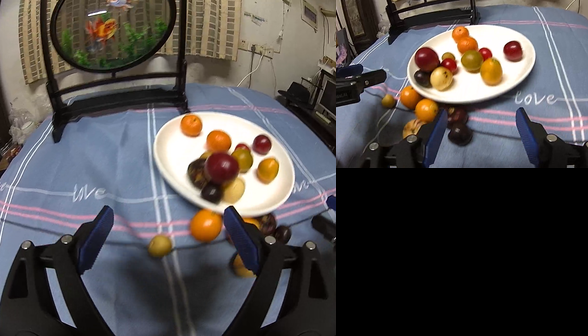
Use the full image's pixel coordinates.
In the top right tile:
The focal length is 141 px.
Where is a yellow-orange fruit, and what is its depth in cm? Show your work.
Pixel: (491, 71)
Endpoints: (488, 58), (495, 86)
Apparent size = sqrt((495 - 488)**2 + (86 - 58)**2) = 29 px
Actual size ~ 4.6 cm
Distance = focal length * actual size / apparent size = 141 * 4.6 / 29 = 22.4 cm
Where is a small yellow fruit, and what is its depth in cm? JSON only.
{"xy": [388, 101], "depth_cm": 21.4}
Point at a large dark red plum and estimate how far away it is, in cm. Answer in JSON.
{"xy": [426, 59], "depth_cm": 20.7}
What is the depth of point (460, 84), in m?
0.244
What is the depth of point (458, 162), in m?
0.147
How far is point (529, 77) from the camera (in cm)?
23.9
